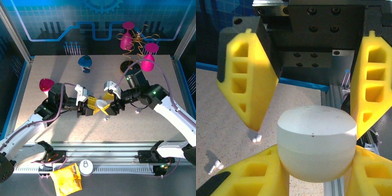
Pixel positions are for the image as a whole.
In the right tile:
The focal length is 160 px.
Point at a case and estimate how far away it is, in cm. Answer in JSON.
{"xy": [317, 143], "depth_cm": 6.3}
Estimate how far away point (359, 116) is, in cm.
9.4
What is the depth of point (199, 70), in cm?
66.4
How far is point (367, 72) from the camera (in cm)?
9.7
